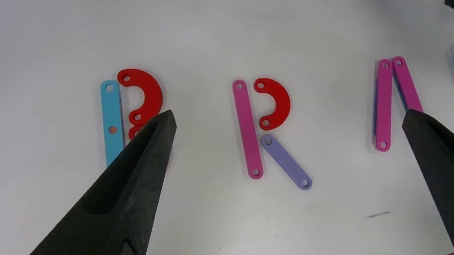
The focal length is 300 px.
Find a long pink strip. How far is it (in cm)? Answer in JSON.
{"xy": [383, 124], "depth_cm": 39.5}
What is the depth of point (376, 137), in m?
0.39
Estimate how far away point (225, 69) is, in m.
0.39
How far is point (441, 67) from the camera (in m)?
0.44
